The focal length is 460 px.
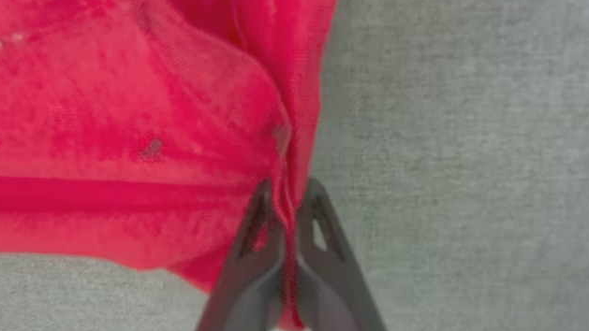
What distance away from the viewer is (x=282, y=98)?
0.357 feet

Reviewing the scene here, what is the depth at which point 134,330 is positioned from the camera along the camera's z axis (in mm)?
143

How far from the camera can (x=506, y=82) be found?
4.46 inches

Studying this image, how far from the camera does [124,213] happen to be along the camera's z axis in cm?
12.1

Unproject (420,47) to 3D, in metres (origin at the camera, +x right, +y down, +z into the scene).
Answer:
(0.030, -0.029, 0.111)

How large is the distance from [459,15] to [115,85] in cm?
8.4

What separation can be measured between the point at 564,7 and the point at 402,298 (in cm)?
8.5

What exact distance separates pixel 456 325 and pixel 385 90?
73 millimetres

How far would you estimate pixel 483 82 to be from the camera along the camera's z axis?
0.113 m

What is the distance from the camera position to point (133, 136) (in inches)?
4.55

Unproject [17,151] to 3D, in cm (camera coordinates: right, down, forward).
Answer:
(-7.3, -0.4, 11.9)

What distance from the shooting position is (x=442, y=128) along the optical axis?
4.59 inches

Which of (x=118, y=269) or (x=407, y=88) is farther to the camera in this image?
(x=118, y=269)

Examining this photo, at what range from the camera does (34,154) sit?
0.119m

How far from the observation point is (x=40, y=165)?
0.120m

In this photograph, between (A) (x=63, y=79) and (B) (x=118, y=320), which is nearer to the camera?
(A) (x=63, y=79)

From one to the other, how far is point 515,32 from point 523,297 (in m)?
0.074

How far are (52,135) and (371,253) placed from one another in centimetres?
9.0

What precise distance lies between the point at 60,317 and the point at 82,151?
62 millimetres

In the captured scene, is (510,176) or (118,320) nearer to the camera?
(510,176)

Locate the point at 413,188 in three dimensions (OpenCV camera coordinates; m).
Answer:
(0.031, 0.006, 0.121)
